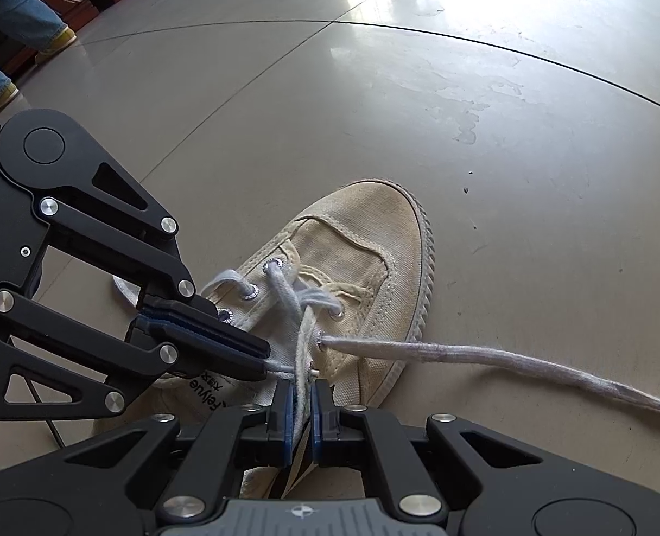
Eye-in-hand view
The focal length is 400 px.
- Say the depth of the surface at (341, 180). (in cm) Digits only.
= 27.7
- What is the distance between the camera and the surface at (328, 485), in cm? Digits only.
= 15.1
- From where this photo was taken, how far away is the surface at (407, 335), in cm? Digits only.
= 16.5
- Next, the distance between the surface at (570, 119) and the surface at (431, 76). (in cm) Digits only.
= 12.7
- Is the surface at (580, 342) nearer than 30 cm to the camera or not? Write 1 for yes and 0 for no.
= 1
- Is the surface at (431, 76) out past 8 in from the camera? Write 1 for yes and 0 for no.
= 1
